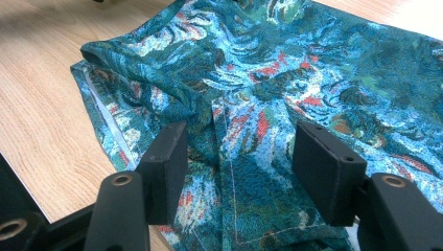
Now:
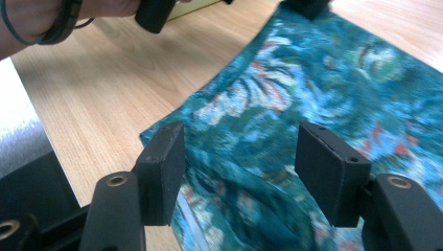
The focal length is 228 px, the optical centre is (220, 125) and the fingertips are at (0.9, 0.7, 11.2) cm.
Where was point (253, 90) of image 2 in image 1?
[176, 32]
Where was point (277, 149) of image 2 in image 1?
[194, 64]
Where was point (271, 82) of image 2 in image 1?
[191, 25]
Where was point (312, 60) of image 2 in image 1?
[225, 13]
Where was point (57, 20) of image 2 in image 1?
out of view
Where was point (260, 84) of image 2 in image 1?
[183, 28]
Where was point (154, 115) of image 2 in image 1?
[72, 61]
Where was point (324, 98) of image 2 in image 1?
[234, 39]
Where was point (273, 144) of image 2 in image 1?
[190, 61]
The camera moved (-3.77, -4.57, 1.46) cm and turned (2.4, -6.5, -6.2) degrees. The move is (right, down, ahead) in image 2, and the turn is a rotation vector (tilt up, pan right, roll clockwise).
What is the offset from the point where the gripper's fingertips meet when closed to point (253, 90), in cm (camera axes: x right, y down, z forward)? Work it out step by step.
In image 1: (176, 32)
Lens distortion: small
Without the rotation = (176, 32) rotated by (-2.4, 6.5, 6.2) degrees = (212, 41)
Parallax in y = 41 - 90 = -49 px
Pixels from centre = 41 - 125 = -84 px
Depth = (focal length * move down - pixels from centre * move ahead) / parallax = (228 * (-4.57) - (-84) * 1.46) / (-49) = (-1041.96 - (-122.64)) / (-49) = -919.32 / (-49) = 18.8 cm
Right of the camera = (x - centre x) * depth / focal length = (253 - 220) * 18.8 / 228 = 2.7 cm
Down from the camera = (y - centre y) * depth / focal length = (90 - 125) * 18.8 / 228 = -2.9 cm
From the fingertips = (right, down, depth) - fingertips = (2.7, -2.9, 18.8) - (0.9, 0.7, 11.2) = (1.8, -3.6, 7.6) cm
Between the fingers? no
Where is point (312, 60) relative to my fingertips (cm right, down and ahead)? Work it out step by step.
In image 1: (225, 13)
Lens distortion: small
Without the rotation = (225, 13) rotated by (-2.4, 6.5, 6.2) degrees = (262, 26)
Parallax in x = 262 - 312 = -50 px
Pixels from centre = 262 - 220 = 42 px
Depth = (focal length * move right - pixels from centre * move ahead) / parallax = (228 * (-3.77) - 42 * 1.46) / (-50) = (-859.56 - 61.32) / (-50) = -920.88 / (-50) = 18.4 cm
Right of the camera = (x - centre x) * depth / focal length = (312 - 220) * 18.4 / 228 = 7.4 cm
Down from the camera = (y - centre y) * depth / focal length = (60 - 125) * 18.4 / 228 = -5.2 cm
From the fingertips = (right, down, depth) - fingertips = (7.4, -5.2, 18.4) - (0.9, 0.7, 11.2) = (6.5, -5.9, 7.2) cm
Between the fingers? no
